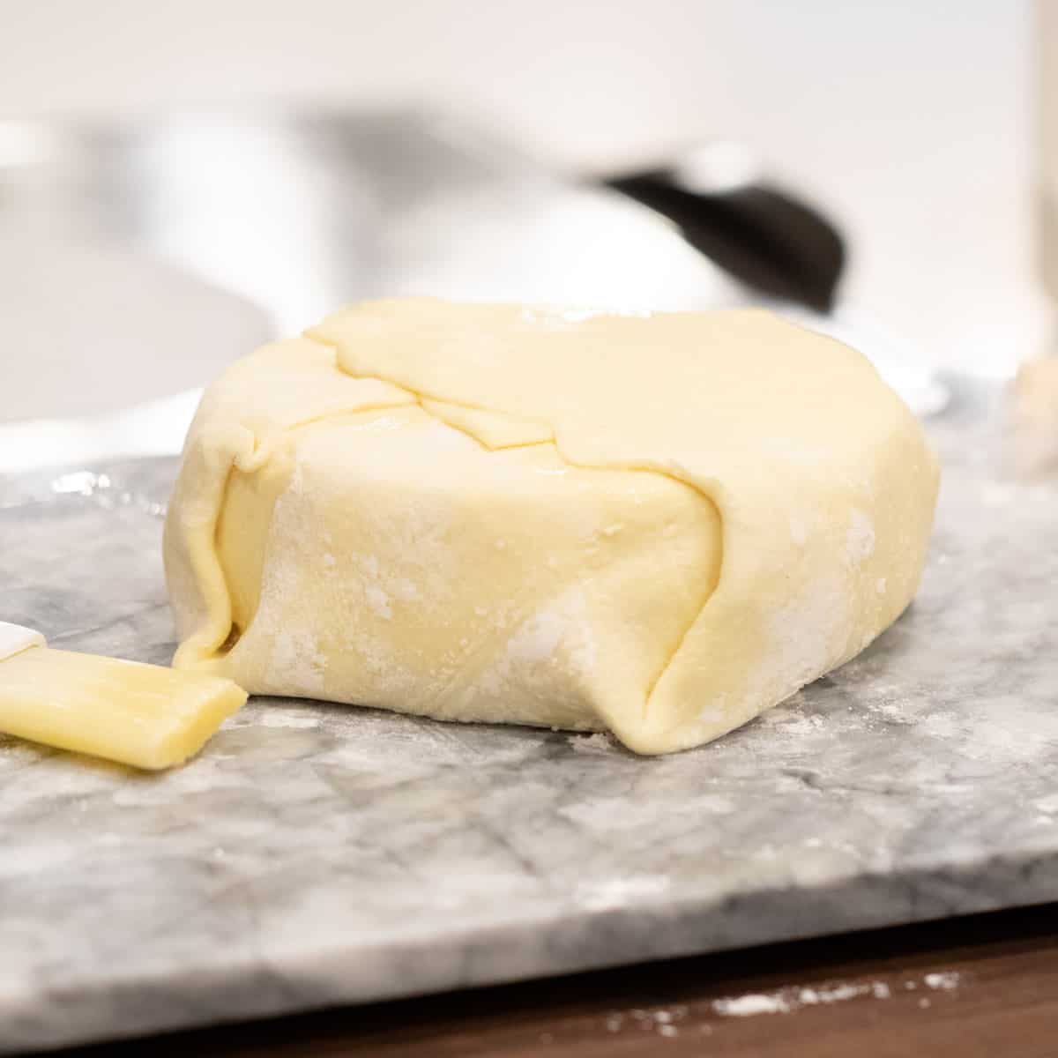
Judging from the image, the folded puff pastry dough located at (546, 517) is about 128 millimeters long.
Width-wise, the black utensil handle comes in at 30 millimeters.
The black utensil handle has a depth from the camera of 720 millimeters.
